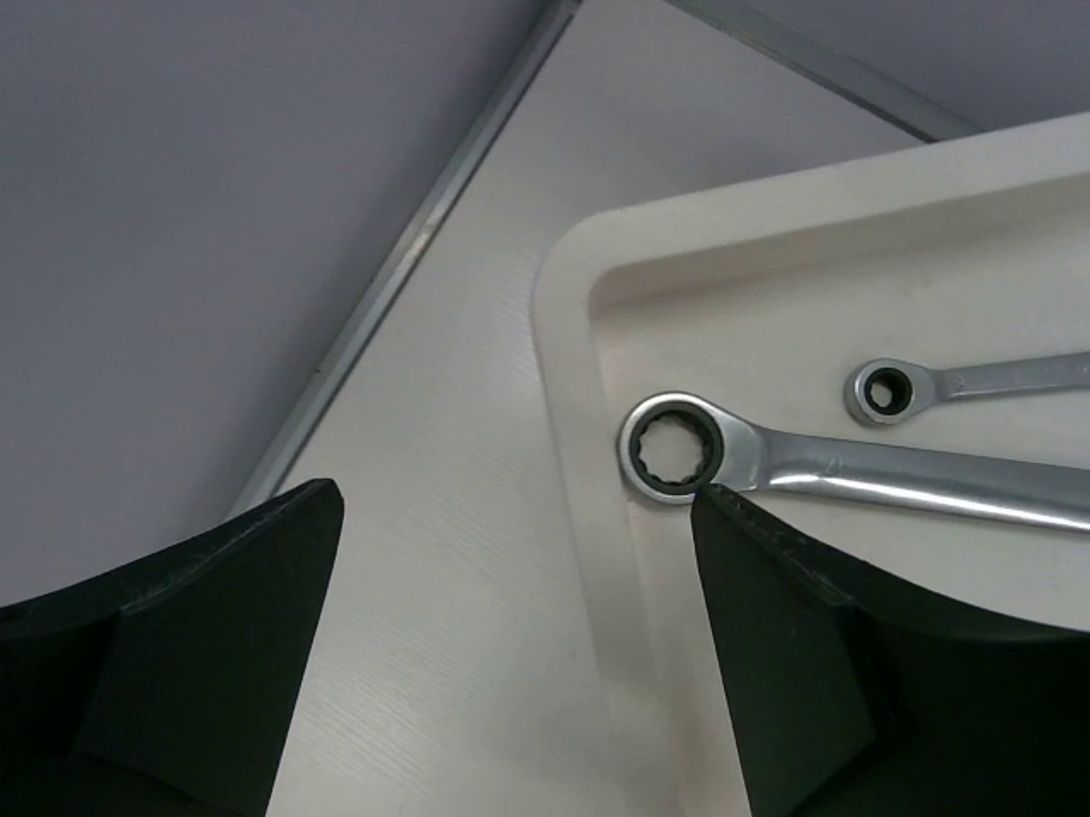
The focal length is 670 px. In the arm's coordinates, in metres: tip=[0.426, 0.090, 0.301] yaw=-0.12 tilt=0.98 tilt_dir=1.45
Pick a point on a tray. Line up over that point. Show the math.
Tray: pixel (743, 297)
Going straight down, the gripper lands at: (532, 489)
Offset right in the picture ≈ 0.065 m
Offset up in the picture ≈ 0.057 m
Picture right, in the arm's axes = (cos(yaw), sin(yaw)) = (cos(-0.12), sin(-0.12)) = (0.993, -0.120)
Picture up, in the arm's axes = (-sin(yaw), cos(yaw)) = (0.120, 0.993)
Move = offset right × picture right + offset up × picture up = 0.065 × (0.993, -0.120) + 0.057 × (0.120, 0.993) = (0.071, 0.049) m
Goal = tip + move = (0.426, 0.090) + (0.071, 0.049) = (0.497, 0.139) m
Distance to move = √(0.071² + 0.049²) = 0.086 m
Lined up before moving (within 0.02 m)? 0.086 ≥ 0.02, so no
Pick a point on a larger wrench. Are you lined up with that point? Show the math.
Larger wrench: pixel (746, 458)
Going straight down, the gripper lands at: (532, 489)
Offset right in the picture ≈ 0.063 m
Offset up in the picture ≈ 0.010 m
Picture right, in the arm's axes = (cos(yaw), sin(yaw)) = (cos(-0.12), sin(-0.12)) = (0.993, -0.120)
Picture up, in the arm's axes = (-sin(yaw), cos(yaw)) = (0.120, 0.993)
Move = offset right × picture right + offset up × picture up = 0.063 × (0.993, -0.120) + 0.010 × (0.120, 0.993) = (0.064, 0.002) m
Goal = tip + move = (0.426, 0.090) + (0.064, 0.002) = (0.490, 0.092) m
Distance to move = √(0.064² + 0.002²) = 0.064 m
Lined up (within 0.02 m)? 0.064 ≥ 0.02, so no
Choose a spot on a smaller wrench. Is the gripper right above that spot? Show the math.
Smaller wrench: pixel (888, 392)
Going straight down, the gripper lands at: (532, 489)
Offset right in the picture ≈ 0.105 m
Offset up in the picture ≈ 0.029 m
Picture right, in the arm's axes = (cos(yaw), sin(yaw)) = (cos(-0.12), sin(-0.12)) = (0.993, -0.120)
Picture up, in the arm's axes = (-sin(yaw), cos(yaw)) = (0.120, 0.993)
Move = offset right × picture right + offset up × picture up = 0.105 × (0.993, -0.120) + 0.029 × (0.120, 0.993) = (0.108, 0.016) m
Goal = tip + move = (0.426, 0.090) + (0.108, 0.016) = (0.534, 0.106) m
Distance to move = √(0.108² + 0.016²) = 0.109 m
Lined up (within 0.02 m)? 0.109 ≥ 0.02, so no
